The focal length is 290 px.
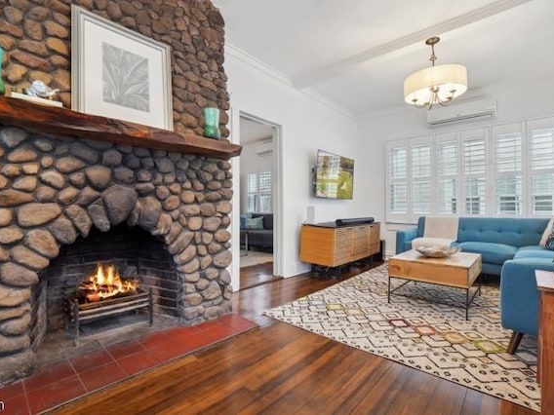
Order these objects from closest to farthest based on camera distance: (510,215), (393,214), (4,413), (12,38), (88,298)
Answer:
1. (4,413)
2. (12,38)
3. (88,298)
4. (510,215)
5. (393,214)

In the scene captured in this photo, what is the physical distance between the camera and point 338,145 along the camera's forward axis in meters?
5.37

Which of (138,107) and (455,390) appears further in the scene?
(138,107)

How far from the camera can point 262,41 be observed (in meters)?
3.15

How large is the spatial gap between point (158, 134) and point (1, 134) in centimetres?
80

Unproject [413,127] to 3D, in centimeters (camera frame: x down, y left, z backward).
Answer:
(-146, -246, -532)

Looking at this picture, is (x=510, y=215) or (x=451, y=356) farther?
(x=510, y=215)

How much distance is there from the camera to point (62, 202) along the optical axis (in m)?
1.67

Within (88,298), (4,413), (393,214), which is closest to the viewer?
(4,413)

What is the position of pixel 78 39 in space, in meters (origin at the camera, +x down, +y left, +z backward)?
(-1.05, 1.25, -1.73)

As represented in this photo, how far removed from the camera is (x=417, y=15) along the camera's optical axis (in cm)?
275

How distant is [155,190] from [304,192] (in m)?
2.73

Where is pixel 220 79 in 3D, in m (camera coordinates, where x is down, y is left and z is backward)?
(-1.18, 0.52, -2.61)

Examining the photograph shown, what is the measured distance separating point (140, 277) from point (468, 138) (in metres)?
5.21

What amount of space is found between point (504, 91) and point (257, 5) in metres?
4.11

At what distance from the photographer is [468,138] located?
481 centimetres

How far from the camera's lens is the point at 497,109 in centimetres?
455

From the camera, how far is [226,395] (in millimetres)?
1519

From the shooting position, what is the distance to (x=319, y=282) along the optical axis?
152 inches

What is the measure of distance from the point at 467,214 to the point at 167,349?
193 inches

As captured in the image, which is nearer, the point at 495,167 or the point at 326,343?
the point at 326,343

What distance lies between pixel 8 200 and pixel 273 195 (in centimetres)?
300

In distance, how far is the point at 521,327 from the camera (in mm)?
1930
